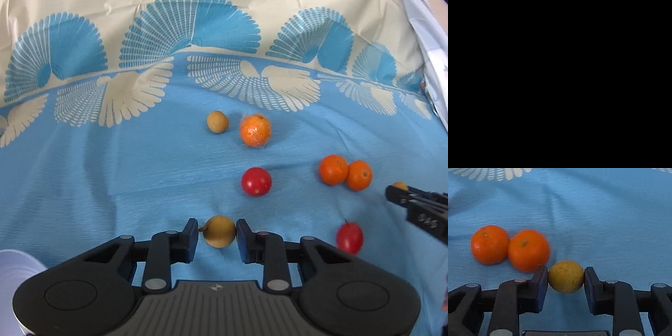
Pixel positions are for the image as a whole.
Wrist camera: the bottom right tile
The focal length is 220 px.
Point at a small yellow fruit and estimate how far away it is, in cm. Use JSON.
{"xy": [566, 276], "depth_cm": 12.4}
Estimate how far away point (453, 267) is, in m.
0.18
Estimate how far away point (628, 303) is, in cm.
7.7
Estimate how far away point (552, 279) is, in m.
0.13
